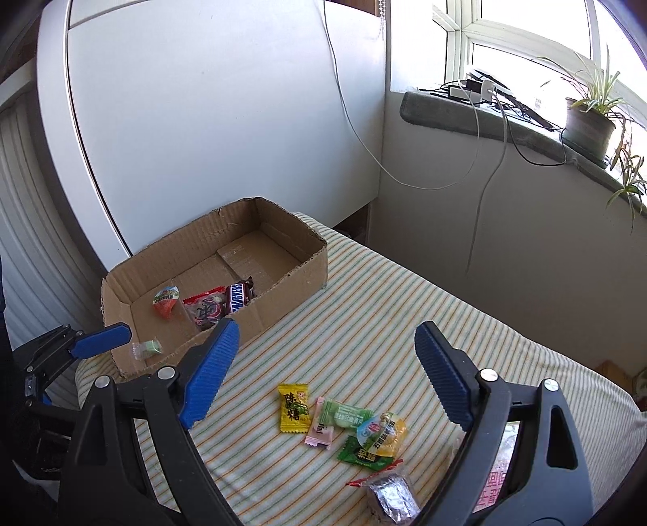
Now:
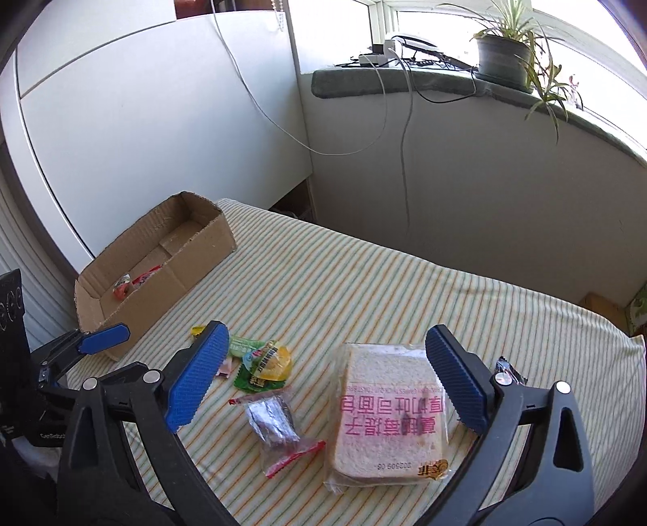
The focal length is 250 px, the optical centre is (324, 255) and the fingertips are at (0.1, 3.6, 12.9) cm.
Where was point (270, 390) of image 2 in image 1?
[389, 468]
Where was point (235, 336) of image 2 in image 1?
[335, 400]
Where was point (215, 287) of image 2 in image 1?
[303, 331]
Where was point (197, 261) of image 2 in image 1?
[285, 299]
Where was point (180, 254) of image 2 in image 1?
[272, 291]
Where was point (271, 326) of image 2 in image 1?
[379, 392]
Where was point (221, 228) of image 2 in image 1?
[321, 263]
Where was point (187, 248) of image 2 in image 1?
[283, 285]
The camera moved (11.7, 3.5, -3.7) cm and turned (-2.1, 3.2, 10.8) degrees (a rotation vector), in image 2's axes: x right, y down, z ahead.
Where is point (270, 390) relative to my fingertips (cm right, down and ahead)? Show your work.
In image 1: (389, 468)
Lens distortion: too large to triangulate
Estimated depth ~ 17.7 cm
Right of the camera ~ -4.4 cm
Down from the camera ~ 10.9 cm
From the fingertips = (right, down, depth) - fingertips = (-4.4, 10.9, 17.7) - (0.1, 3.6, 12.9) = (-4.5, 7.3, 4.8) cm
Between the fingers? no
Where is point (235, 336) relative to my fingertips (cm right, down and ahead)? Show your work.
In image 1: (335, 400)
Lens distortion: too large to triangulate
Estimated depth ~ 23.0 cm
Right of the camera ~ -9.0 cm
Down from the camera ~ 8.2 cm
From the fingertips = (right, down, depth) - fingertips = (-9.0, 8.2, 23.0) - (0.1, 3.6, 12.9) = (-9.1, 4.6, 10.1) cm
Between the fingers? no
